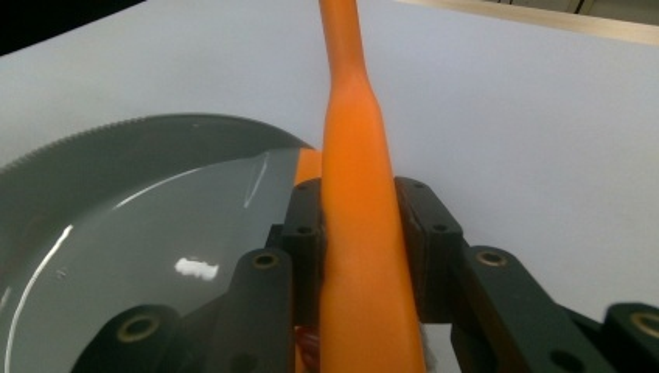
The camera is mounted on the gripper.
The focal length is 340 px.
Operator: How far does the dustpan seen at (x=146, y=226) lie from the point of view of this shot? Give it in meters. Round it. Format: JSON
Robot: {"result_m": 0.18}
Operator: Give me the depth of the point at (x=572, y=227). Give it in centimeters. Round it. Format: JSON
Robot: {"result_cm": 16}
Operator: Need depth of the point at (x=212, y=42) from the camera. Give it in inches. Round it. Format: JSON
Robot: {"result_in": 13}
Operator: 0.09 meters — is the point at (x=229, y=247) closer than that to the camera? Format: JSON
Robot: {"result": false}
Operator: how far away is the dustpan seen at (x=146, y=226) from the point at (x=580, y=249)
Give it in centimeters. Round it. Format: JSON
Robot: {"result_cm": 22}
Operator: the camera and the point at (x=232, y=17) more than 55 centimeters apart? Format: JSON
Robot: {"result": false}
